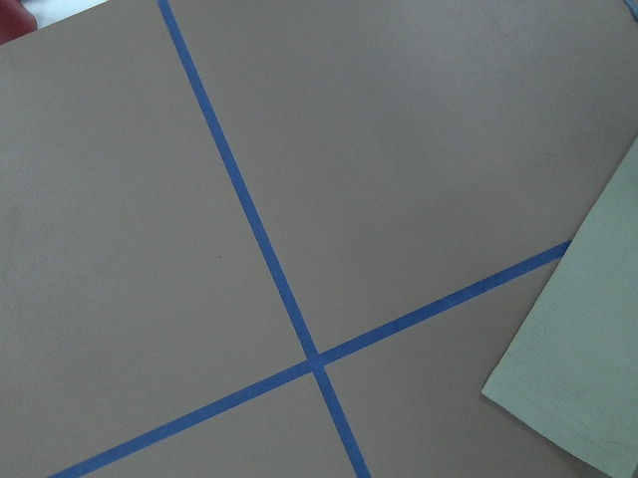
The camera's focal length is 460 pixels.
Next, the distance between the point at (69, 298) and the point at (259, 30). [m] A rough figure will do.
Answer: 0.30 m
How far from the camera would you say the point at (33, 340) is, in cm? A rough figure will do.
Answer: 39 cm
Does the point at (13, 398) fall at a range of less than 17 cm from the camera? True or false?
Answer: false
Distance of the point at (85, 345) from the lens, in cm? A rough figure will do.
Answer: 38 cm
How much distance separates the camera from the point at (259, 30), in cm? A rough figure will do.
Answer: 44 cm
